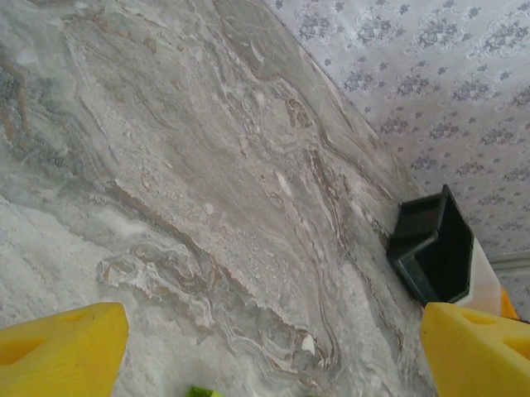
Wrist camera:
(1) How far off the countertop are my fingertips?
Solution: 176 millimeters
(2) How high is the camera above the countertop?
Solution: 248 millimeters
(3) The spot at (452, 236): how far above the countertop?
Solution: 61 millimeters
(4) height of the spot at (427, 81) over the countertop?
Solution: 119 millimeters
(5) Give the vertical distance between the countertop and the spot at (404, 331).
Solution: 0 millimeters
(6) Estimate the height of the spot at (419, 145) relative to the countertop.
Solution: 47 millimeters
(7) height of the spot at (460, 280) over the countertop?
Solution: 66 millimeters
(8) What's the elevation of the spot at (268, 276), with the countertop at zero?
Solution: 0 millimeters
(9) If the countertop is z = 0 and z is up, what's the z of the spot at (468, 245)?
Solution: 79 millimeters
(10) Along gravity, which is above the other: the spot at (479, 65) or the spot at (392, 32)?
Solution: The spot at (479, 65)
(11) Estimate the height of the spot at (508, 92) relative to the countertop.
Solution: 204 millimeters
